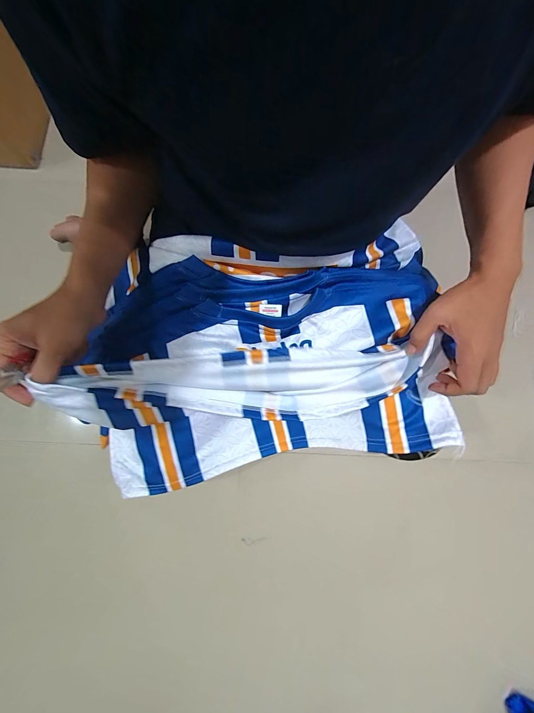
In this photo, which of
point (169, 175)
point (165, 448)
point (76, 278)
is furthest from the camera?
point (165, 448)

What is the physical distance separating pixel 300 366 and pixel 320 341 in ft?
0.227

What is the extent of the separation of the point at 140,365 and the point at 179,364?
4.6cm

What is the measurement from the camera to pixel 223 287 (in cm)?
38.4

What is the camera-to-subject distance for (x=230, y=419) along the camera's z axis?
1.613 feet

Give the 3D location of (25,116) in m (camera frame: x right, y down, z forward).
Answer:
(-0.575, -0.571, 0.675)

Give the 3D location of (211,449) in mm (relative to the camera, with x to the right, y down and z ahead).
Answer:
(-96, 158, 484)

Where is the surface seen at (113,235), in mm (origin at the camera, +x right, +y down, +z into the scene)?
(-197, -155, 363)

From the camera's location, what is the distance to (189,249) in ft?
1.253

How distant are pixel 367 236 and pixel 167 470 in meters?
0.463

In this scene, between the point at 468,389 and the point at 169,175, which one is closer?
the point at 468,389

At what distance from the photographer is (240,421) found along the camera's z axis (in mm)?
502

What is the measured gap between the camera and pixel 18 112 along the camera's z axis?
65.5cm

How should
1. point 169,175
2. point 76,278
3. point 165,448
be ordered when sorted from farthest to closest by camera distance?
1. point 165,448
2. point 169,175
3. point 76,278

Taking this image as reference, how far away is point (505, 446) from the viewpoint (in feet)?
1.852

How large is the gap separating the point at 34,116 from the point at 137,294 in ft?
2.242

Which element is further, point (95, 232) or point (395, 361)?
point (395, 361)

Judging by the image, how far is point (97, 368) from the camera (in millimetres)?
338

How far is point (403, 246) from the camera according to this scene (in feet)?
1.455

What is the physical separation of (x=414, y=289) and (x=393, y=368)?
0.115 meters

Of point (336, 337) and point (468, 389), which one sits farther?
point (336, 337)

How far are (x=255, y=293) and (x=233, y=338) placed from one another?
0.229 feet

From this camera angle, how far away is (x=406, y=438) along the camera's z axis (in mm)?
408
